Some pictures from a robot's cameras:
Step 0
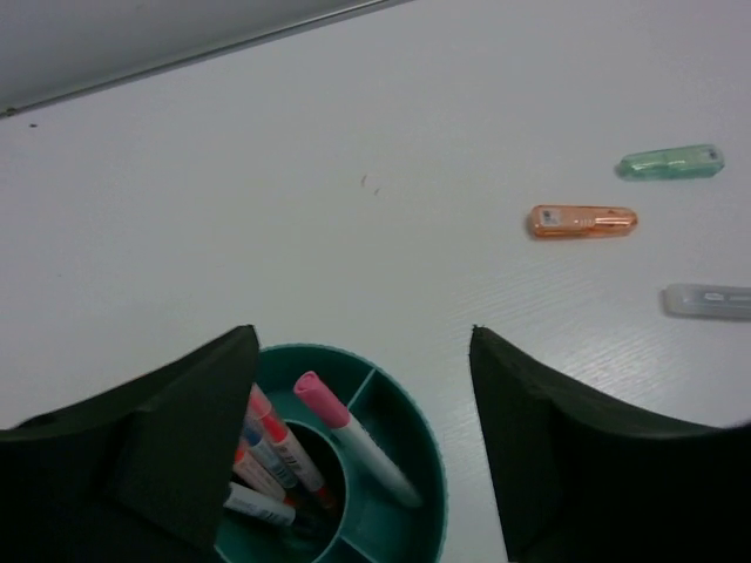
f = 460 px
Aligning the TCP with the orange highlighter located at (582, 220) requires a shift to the right.
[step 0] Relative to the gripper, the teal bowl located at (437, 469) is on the right.
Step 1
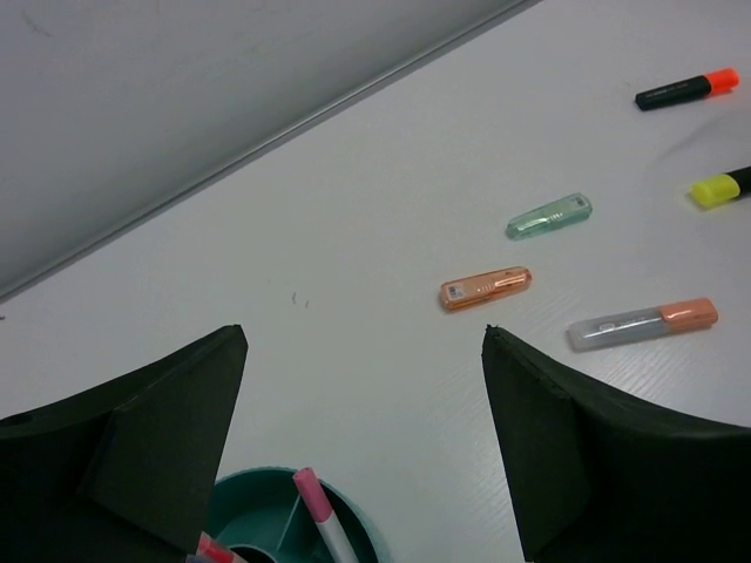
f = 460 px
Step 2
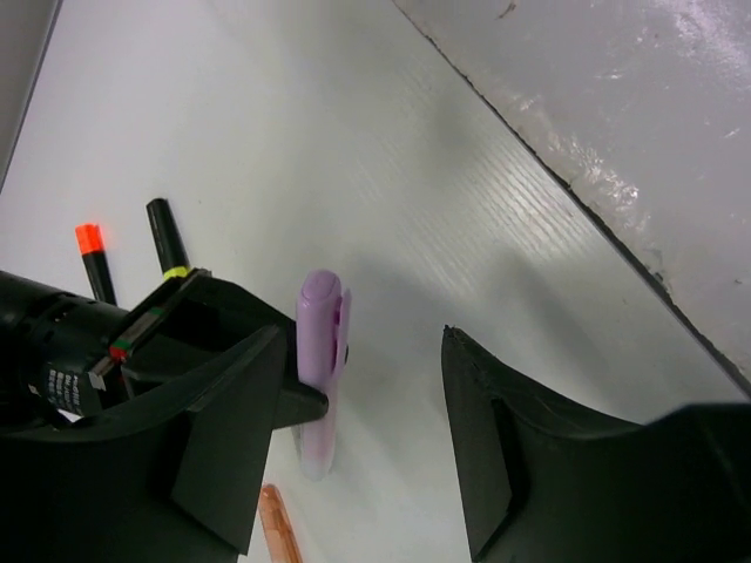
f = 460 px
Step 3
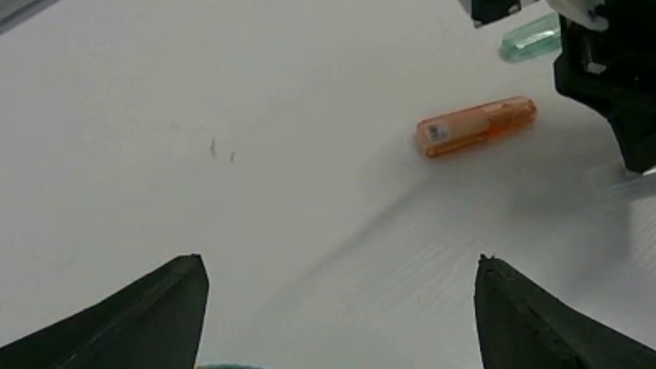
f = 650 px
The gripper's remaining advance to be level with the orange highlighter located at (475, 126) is 9 inches.
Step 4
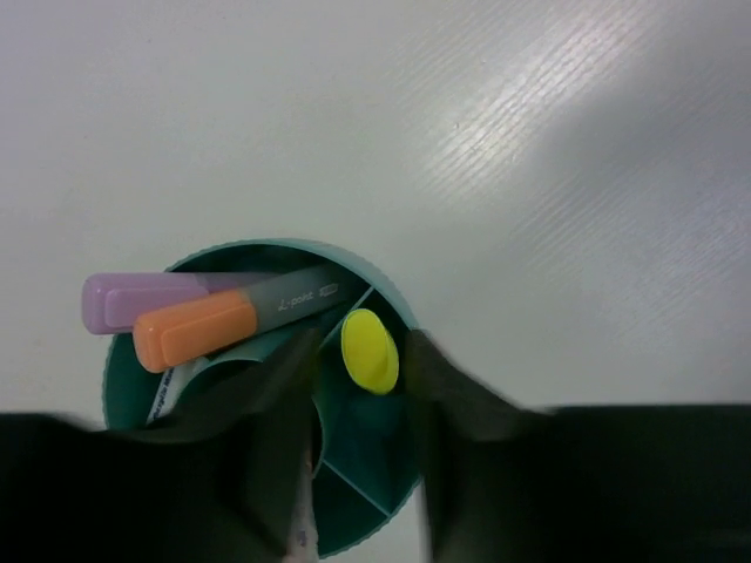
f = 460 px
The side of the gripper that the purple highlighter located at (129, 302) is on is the left.
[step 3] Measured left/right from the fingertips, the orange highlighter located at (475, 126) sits 3 inches right.
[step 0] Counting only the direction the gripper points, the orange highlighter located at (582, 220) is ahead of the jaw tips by 7 inches.
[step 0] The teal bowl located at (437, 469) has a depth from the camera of 9 inches.
